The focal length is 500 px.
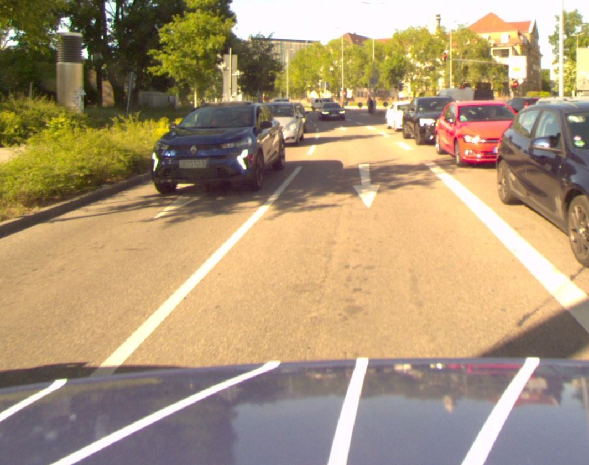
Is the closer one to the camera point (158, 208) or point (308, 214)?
point (308, 214)

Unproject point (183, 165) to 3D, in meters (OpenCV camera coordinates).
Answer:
(-1.69, -1.09, 8.28)

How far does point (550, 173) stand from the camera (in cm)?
491

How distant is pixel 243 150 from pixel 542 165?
503 centimetres

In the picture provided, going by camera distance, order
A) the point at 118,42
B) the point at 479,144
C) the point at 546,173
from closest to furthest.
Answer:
the point at 546,173 → the point at 479,144 → the point at 118,42

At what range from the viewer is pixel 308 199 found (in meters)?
8.80

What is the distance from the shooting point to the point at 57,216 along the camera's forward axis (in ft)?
26.7

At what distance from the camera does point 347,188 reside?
9682mm

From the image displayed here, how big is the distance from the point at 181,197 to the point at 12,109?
41.7 feet

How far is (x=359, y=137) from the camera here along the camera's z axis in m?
21.4

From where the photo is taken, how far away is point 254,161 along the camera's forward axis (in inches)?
339

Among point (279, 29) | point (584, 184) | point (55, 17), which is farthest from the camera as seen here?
point (279, 29)

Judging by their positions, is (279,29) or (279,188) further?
(279,29)

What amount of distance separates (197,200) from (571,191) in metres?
6.29

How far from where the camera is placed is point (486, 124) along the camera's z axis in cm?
1058

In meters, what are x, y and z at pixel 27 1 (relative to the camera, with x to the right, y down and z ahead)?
(-3.54, -3.09, 6.77)

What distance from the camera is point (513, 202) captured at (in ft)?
21.6

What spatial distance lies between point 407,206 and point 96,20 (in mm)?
34507

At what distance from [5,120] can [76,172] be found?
35.0 ft

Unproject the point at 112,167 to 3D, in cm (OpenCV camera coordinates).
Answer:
(-345, -132, 1036)

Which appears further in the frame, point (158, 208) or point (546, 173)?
point (158, 208)

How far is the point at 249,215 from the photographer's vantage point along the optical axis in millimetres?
7847

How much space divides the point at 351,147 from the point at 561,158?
41.7 feet
